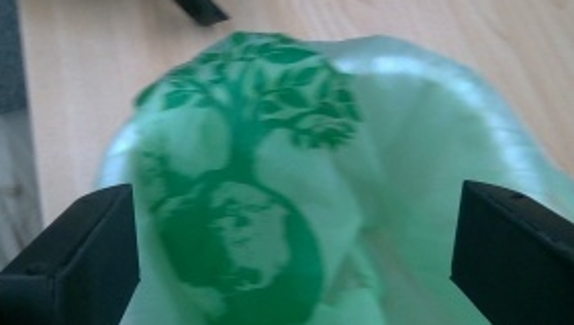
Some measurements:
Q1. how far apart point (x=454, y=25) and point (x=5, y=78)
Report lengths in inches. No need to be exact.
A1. 37 in.

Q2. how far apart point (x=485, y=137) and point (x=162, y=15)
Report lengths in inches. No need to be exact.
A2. 10 in.

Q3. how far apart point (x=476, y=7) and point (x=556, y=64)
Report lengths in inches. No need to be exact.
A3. 3 in.

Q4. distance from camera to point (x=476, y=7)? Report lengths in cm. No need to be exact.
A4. 36 cm.

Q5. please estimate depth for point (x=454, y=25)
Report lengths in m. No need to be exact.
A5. 0.36 m.

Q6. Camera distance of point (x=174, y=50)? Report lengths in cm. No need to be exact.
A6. 31 cm.

